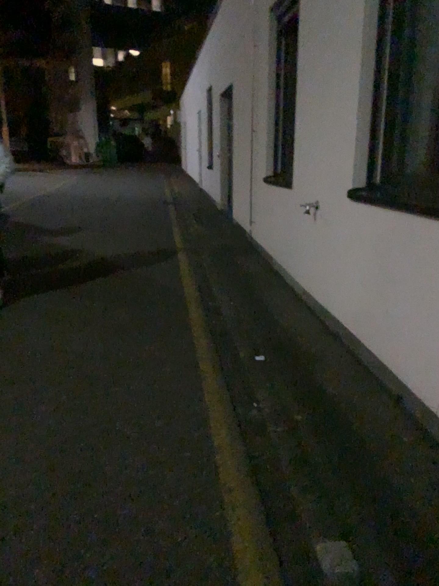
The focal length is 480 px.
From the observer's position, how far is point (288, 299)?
13.7ft

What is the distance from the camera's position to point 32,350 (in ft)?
10.7

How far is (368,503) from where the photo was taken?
1873 mm

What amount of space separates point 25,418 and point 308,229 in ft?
8.20

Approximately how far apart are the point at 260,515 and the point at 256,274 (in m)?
3.20

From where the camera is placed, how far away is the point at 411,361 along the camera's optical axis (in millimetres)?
2449

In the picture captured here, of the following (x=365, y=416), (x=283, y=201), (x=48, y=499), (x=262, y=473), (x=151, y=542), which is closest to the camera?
(x=151, y=542)

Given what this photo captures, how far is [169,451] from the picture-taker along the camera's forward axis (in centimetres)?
225

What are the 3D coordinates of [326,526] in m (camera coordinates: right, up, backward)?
(0.40, -0.89, -1.79)

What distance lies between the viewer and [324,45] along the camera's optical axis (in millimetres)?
3350

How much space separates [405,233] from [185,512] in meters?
1.68

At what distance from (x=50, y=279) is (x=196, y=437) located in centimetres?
296

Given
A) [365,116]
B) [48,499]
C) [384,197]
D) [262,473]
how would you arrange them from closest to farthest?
[48,499], [262,473], [384,197], [365,116]

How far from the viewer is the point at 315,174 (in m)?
3.61

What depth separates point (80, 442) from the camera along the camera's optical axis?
229 centimetres

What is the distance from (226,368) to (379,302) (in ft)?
3.39

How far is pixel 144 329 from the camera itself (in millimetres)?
3652

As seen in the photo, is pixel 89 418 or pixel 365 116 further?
pixel 365 116

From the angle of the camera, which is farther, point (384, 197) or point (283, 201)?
point (283, 201)

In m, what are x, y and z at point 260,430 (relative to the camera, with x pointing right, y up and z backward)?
(0.21, -0.72, -2.42)

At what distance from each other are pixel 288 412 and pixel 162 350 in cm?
111

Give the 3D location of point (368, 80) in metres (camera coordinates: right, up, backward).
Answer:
(0.90, 1.25, -2.92)

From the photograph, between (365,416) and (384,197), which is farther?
(384,197)
